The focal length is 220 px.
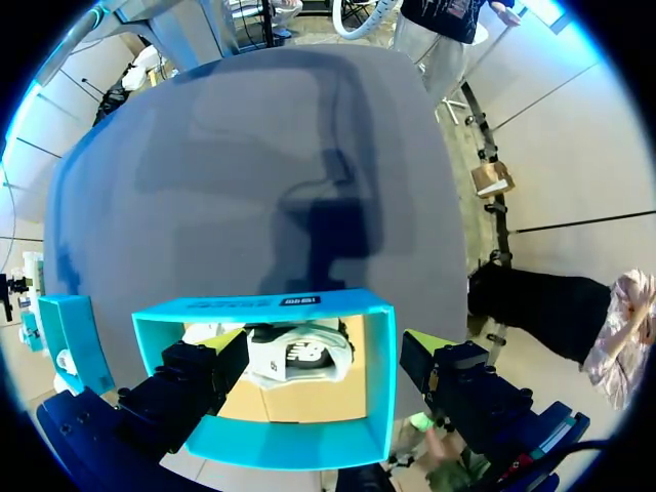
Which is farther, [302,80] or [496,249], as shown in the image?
[496,249]

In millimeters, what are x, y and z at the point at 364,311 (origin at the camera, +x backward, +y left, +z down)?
(-235, -43, 68)

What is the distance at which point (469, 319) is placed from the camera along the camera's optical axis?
3.957ft

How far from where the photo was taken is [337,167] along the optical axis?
38.4 centimetres

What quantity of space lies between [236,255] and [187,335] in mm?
175

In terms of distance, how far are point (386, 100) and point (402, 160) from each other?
163 mm

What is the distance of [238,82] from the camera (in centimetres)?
37.8

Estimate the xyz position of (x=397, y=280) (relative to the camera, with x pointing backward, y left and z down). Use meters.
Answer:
(-0.384, -0.131, 0.054)

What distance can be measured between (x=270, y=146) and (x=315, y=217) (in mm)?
172

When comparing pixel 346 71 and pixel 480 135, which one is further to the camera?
pixel 480 135

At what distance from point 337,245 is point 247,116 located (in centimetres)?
33.6

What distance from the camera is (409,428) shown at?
3.463ft

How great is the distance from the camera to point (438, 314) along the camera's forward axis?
0.388 metres

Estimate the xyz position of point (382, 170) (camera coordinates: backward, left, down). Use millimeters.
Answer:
(-390, -109, -155)

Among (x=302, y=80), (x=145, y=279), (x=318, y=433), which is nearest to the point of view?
(x=318, y=433)

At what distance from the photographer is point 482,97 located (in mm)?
1099

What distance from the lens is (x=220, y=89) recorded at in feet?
1.228

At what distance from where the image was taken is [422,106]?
0.406m

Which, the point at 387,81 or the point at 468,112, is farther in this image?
the point at 468,112

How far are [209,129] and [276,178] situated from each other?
0.693 feet

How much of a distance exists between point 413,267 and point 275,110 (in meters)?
0.428

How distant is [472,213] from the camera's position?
4.035 feet

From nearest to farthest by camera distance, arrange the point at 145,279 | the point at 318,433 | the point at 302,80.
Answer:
the point at 318,433
the point at 145,279
the point at 302,80
